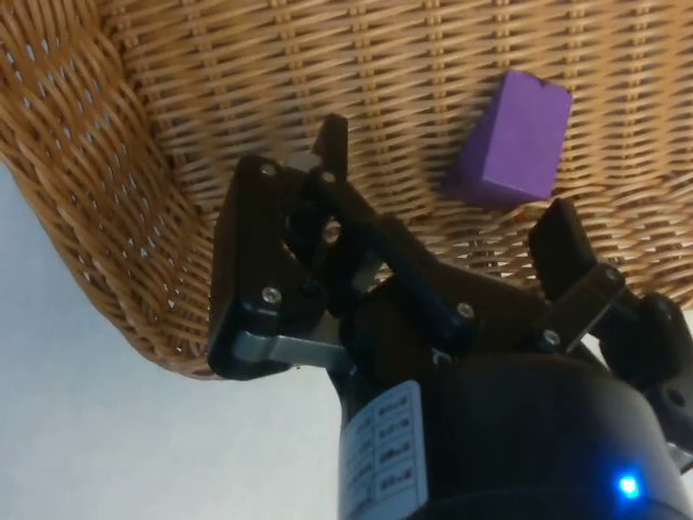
Please tell me the depth of pixel (37,314) as seen from the camera.
I'd estimate 13.3 inches.
depth from camera for the purple triangular block at (513,140)
Approximately 9.8 inches.
Depth reading at pixel (310,60)?
It's 9.7 inches away.
What's the range from the camera to the wicker basket at (130,216)?
Its depth is about 9.9 inches.
How far do you reckon the purple triangular block at (513,140) is from the wicker basket at (130,216)?
Somewhere around 5.8 inches.
Roughly how far is pixel (47,472) from pixel (129,155) in the actual scene?
Around 10.3 inches.
So how far away from us is pixel (465,26) in this picture?
Roughly 9.4 inches.
